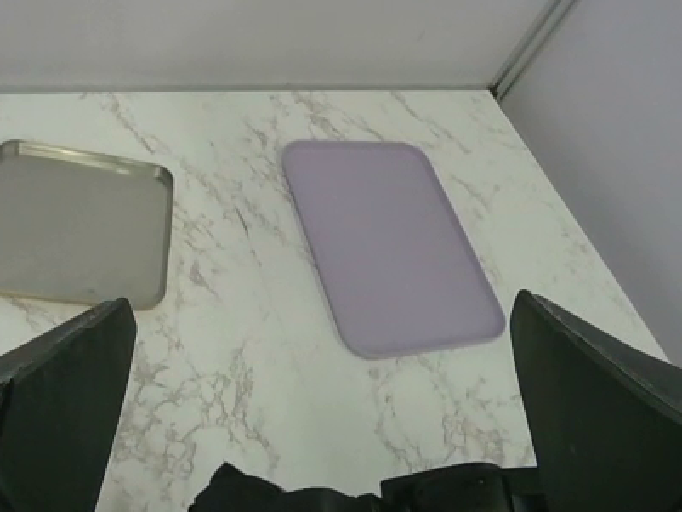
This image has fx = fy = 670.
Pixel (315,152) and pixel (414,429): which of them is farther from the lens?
Pixel (315,152)

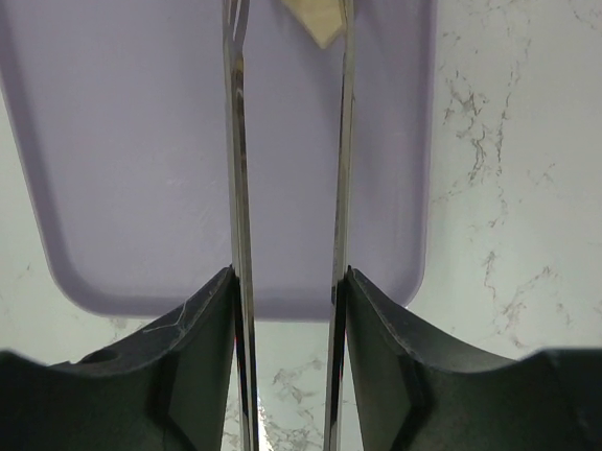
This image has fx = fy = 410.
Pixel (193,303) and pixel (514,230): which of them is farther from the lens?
Pixel (514,230)

